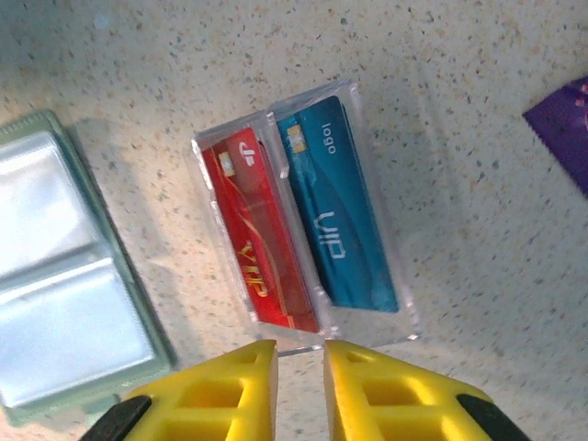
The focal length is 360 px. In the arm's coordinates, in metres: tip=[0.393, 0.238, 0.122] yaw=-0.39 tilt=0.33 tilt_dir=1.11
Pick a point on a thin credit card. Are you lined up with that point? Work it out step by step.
Thin credit card: pixel (327, 184)
Where the gripper would land: (296, 285)
Offset right in the picture ≈ 0.013 m
Offset up in the picture ≈ 0.043 m
Picture right, in the arm's axes = (cos(yaw), sin(yaw)) = (cos(-0.39), sin(-0.39)) = (0.925, -0.380)
Picture up, in the arm's axes = (-sin(yaw), cos(yaw)) = (0.380, 0.925)
Move = offset right × picture right + offset up × picture up = 0.013 × (0.925, -0.380) + 0.043 × (0.380, 0.925) = (0.028, 0.035) m
Goal = tip + move = (0.393, 0.238) + (0.028, 0.035) = (0.421, 0.273) m
Length of the move = √(0.028² + 0.035²) = 0.045 m
Lined up (within 0.02 m)? 0.045 ≥ 0.02, so no
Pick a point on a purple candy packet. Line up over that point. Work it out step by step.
Purple candy packet: pixel (558, 118)
Where the gripper would land: (296, 285)
Offset right in the picture ≈ 0.135 m
Offset up in the picture ≈ 0.074 m
Picture right, in the arm's axes = (cos(yaw), sin(yaw)) = (cos(-0.39), sin(-0.39)) = (0.925, -0.380)
Picture up, in the arm's axes = (-sin(yaw), cos(yaw)) = (0.380, 0.925)
Move = offset right × picture right + offset up × picture up = 0.135 × (0.925, -0.380) + 0.074 × (0.380, 0.925) = (0.153, 0.017) m
Goal = tip + move = (0.393, 0.238) + (0.153, 0.017) = (0.546, 0.255) m
Length of the move = √(0.153² + 0.017²) = 0.154 m
Lined up before the move (within 0.02 m)? 0.154 ≥ 0.02, so no
